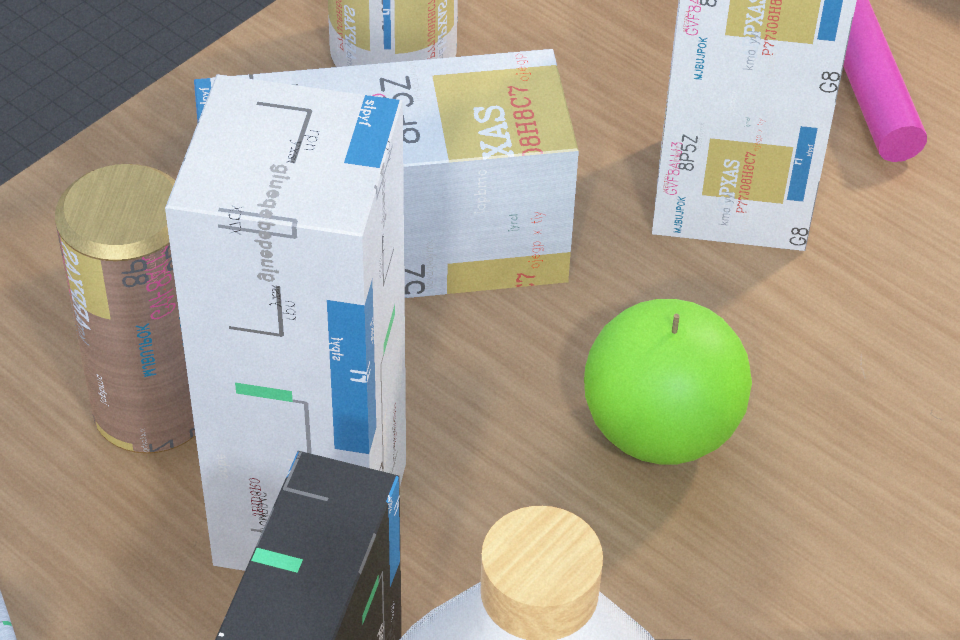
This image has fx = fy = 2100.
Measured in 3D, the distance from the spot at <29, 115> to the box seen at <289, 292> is 162.3cm.
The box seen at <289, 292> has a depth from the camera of 74.2cm.
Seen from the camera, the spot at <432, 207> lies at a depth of 94.1cm.
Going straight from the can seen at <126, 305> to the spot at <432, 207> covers 16.2cm.
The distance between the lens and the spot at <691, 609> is 87.7cm.
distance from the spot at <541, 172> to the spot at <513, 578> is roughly 44.1cm
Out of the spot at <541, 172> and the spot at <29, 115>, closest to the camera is the spot at <541, 172>.
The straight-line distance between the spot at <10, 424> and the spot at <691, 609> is 31.2cm.
